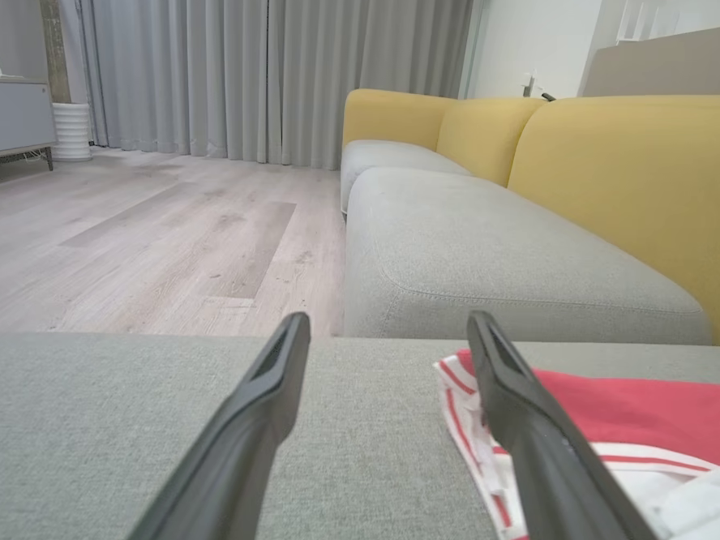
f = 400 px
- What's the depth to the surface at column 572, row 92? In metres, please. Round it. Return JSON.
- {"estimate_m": 1.6}
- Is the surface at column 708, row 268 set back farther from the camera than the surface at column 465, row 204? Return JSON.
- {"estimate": false}
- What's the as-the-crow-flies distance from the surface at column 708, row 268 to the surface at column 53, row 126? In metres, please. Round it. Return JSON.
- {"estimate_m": 3.0}
